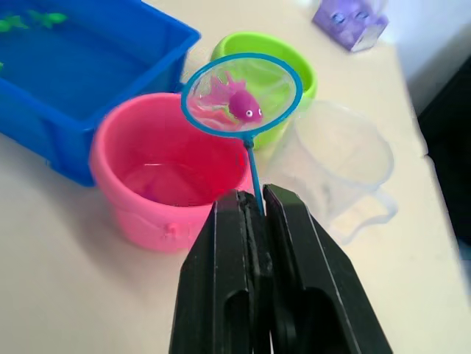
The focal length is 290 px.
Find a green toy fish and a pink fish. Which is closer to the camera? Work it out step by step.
Green toy fish: at (48, 20), depth ≈ 32.7 cm
Pink fish: at (232, 95), depth ≈ 18.5 cm
Compare the depths: 18.5 < 32.7
Closer: pink fish
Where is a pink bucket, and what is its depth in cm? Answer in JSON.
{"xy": [163, 171], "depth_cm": 25.4}
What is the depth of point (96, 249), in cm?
21.9
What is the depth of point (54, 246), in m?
0.212
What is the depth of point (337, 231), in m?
0.293
